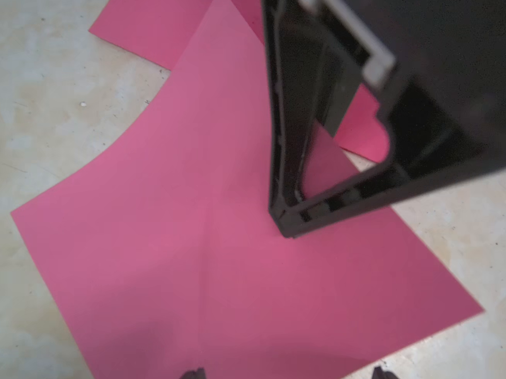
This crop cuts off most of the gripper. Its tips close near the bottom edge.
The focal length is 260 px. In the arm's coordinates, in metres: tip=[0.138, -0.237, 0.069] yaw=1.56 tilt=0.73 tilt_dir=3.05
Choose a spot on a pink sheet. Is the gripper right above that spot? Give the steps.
Pink sheet: at (180, 283)
Going straight down, the gripper lands at: (271, 349)
Gap right in the image ≈ -0.053 m
Gap up in the image ≈ 0.033 m
Image right, in the arm's axes = (cos(yaw), sin(yaw)) = (cos(1.56), sin(1.56)) = (0.011, 1.000)
Image up, in the arm's axes = (-sin(yaw), cos(yaw)) = (-1.000, 0.011)
Move = gap right × image right + gap up × image up = -0.053 × (0.011, 1.000) + 0.033 × (-1.000, 0.011) = (-0.034, -0.053) m
Target = tip + move = (0.138, -0.237) + (-0.034, -0.053) = (0.104, -0.290) m
Distance to move = √((-0.034)² + (-0.053)²) = 0.063 m
Lined up (within 0.02 m)? 0.063 ≥ 0.02, so no
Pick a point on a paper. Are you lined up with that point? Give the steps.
Paper: at (149, 18)
Going straight down, the gripper lands at: (271, 349)
Gap right in the image ≈ -0.092 m
Gap up in the image ≈ 0.216 m
Image right, in the arm's axes = (cos(yaw), sin(yaw)) = (cos(1.56), sin(1.56)) = (0.011, 1.000)
Image up, in the arm's axes = (-sin(yaw), cos(yaw)) = (-1.000, 0.011)
Move = gap right × image right + gap up × image up = -0.092 × (0.011, 1.000) + 0.216 × (-1.000, 0.011) = (-0.217, -0.090) m
Target = tip + move = (0.138, -0.237) + (-0.217, -0.090) = (-0.079, -0.327) m
Distance to move = √((-0.217)² + (-0.090)²) = 0.235 m
Lined up (within 0.02 m)? 0.235 ≥ 0.02, so no
